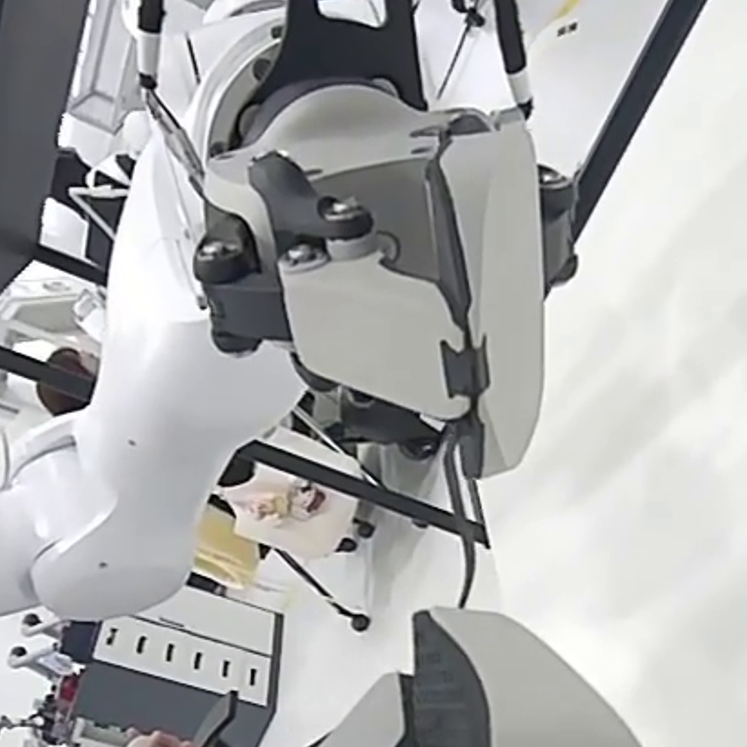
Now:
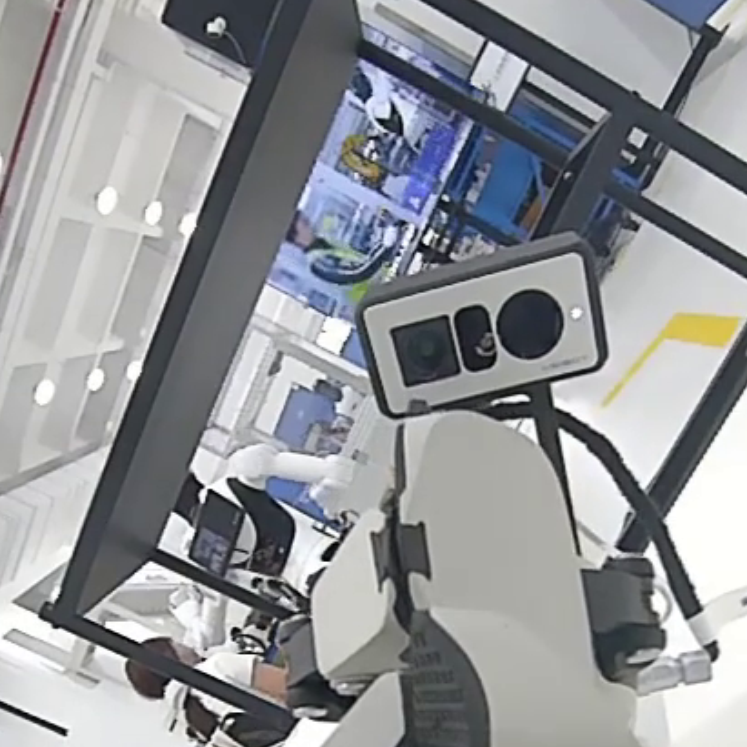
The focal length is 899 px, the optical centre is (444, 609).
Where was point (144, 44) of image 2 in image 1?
out of view
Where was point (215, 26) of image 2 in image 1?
out of view
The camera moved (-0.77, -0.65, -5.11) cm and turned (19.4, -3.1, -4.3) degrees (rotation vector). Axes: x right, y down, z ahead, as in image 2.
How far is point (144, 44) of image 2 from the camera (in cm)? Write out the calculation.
Same point in image 1: out of view, so can't triangulate
Estimated depth ≈ 451.8 cm
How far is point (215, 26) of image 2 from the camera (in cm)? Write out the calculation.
Same point in image 1: out of view, so can't triangulate
Estimated depth ≈ 281.1 cm
